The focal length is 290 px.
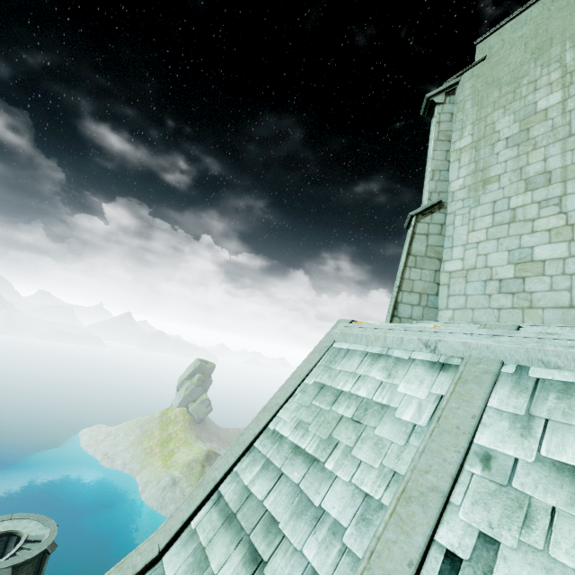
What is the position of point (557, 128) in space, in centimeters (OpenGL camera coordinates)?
(623, 368, -663)

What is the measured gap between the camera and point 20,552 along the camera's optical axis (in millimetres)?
23125

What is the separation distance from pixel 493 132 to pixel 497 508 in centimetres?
887

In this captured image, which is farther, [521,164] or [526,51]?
[526,51]

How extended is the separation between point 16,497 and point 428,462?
284 feet

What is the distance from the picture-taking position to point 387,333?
661cm

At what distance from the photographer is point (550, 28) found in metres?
7.41

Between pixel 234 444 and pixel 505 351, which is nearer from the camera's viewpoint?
pixel 505 351

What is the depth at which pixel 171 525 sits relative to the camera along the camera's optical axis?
5652 mm

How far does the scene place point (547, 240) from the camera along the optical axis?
6.20 meters

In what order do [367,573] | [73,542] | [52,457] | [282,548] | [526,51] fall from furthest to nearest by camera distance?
[52,457] > [73,542] > [526,51] > [282,548] > [367,573]

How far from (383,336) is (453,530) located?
147 inches

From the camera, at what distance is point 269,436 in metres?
6.30

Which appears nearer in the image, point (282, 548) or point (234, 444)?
point (282, 548)

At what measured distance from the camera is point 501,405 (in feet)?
13.2

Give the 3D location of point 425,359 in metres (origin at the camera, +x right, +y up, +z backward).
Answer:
(2.63, -1.38, -5.49)

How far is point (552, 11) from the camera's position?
747cm

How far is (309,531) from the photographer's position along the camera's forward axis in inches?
163

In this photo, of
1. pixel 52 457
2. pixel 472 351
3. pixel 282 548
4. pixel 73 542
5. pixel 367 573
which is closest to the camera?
pixel 367 573

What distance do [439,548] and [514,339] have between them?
3.22m

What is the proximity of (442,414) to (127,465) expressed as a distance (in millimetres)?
84741

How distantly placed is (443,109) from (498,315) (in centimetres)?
698

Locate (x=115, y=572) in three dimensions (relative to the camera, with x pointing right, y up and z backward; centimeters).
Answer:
(-312, -517, -521)
